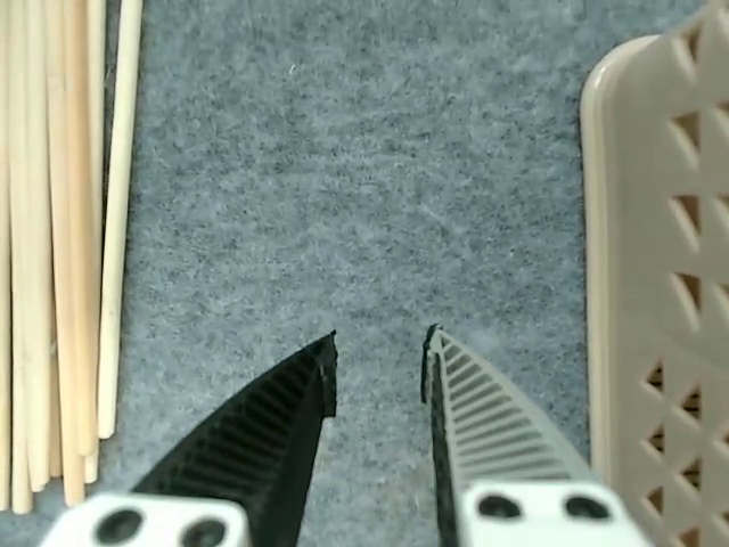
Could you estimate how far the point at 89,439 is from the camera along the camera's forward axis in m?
0.161

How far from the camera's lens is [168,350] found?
0.534 ft

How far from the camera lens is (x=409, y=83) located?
147 millimetres

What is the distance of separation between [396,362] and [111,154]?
0.352 feet

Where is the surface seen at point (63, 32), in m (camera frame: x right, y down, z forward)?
(-0.085, -0.068, 0.145)

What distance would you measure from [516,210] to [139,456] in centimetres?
14.2

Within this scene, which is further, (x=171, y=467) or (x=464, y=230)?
(x=464, y=230)

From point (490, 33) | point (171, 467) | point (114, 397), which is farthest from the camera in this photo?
point (114, 397)

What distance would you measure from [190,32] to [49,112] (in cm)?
4.7

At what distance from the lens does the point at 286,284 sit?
0.516 feet

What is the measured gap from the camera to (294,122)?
0.151 meters

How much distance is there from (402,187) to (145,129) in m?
0.079

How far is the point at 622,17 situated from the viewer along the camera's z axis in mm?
141

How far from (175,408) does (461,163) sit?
117 mm

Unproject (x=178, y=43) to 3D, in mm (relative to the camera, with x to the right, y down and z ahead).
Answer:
(-54, -67, 150)

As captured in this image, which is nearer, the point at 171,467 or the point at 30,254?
the point at 171,467

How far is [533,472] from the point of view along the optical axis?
84mm

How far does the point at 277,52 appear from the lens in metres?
0.148

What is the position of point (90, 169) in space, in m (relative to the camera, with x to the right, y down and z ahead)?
(-0.081, -0.031, 0.152)

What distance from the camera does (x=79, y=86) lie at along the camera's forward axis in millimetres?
148

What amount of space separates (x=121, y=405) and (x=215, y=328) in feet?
0.134

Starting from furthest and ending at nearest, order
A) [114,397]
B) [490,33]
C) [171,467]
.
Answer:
[114,397] > [490,33] > [171,467]

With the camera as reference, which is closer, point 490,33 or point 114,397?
point 490,33
